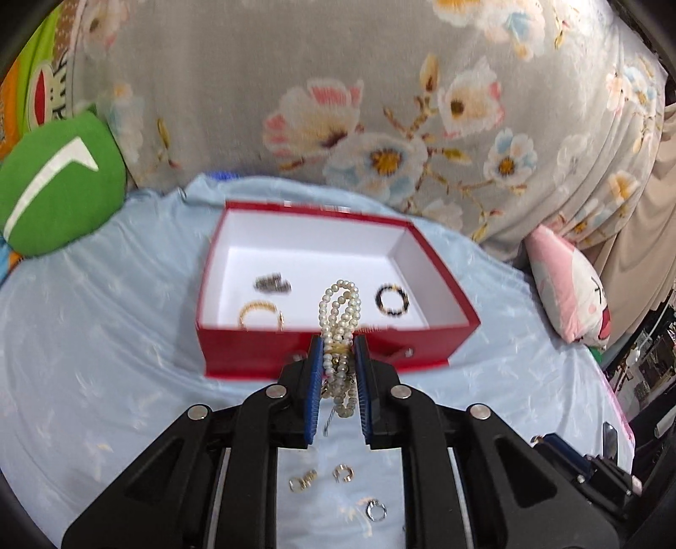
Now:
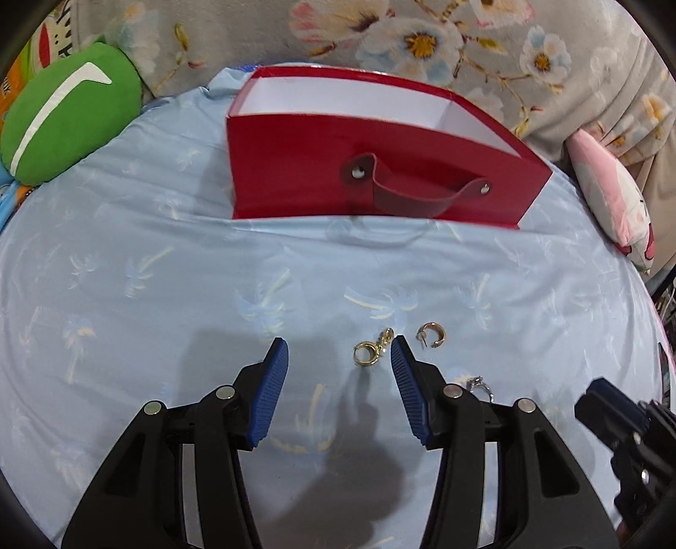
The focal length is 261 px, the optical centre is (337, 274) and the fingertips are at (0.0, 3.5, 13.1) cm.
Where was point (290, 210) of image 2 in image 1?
[249, 374]
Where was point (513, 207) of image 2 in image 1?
[440, 353]
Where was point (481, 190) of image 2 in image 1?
[406, 354]
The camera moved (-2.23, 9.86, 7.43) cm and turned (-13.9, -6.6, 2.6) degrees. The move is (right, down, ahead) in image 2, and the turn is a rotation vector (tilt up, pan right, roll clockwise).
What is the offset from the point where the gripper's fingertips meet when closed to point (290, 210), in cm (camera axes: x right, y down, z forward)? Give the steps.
Match in image 1: (249, 374)
Lens distortion: too large to triangulate
Depth: about 20.6 cm
Right of the camera: about -3.8 cm
Down from the camera: about -5.3 cm
Offset = (right, down, depth) - fingertips = (-3.8, -5.3, 20.6) - (0.0, 3.5, 13.1) = (-3.8, -8.8, 7.5) cm
Between the fingers? no
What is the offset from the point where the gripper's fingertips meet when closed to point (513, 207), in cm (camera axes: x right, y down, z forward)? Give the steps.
Match in image 1: (440, 353)
Lens distortion: too large to triangulate
Depth: about 23.9 cm
Right of the camera: about 19.8 cm
Down from the camera: about -7.6 cm
Offset = (right, down, depth) - fingertips = (19.8, -7.6, 23.9) - (0.0, 3.5, 13.1) = (19.8, -11.1, 10.8) cm
Between the fingers? no
